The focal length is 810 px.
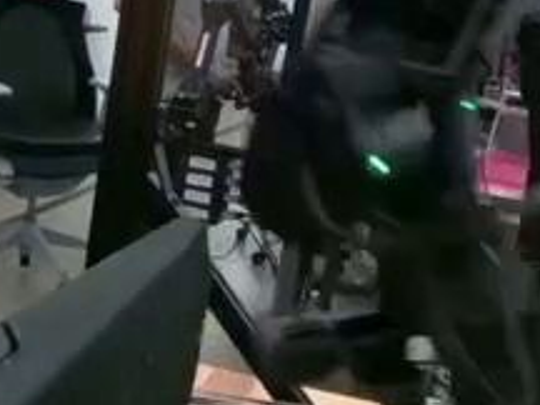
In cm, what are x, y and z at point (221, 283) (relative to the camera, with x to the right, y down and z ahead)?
(-3.8, 6.6, 70.2)

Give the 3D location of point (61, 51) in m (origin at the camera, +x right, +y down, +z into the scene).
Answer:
(-0.827, -0.613, 3.316)

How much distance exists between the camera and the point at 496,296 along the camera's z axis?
1.205 ft

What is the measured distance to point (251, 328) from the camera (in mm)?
686

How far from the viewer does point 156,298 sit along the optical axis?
0.087m

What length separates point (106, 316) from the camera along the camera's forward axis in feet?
0.259

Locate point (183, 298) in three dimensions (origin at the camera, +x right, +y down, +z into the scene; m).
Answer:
(-0.009, 0.011, 0.096)

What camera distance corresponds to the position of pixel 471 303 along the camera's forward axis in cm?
37.0

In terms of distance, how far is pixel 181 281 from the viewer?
0.310ft

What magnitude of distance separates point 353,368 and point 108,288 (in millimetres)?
306

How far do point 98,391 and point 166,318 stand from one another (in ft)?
0.056

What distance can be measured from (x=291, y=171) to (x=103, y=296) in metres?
0.265

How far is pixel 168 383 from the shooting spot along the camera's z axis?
0.094 meters

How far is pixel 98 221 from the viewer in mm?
695

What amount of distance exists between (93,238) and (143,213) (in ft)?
0.155

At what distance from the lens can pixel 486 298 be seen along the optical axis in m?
0.367
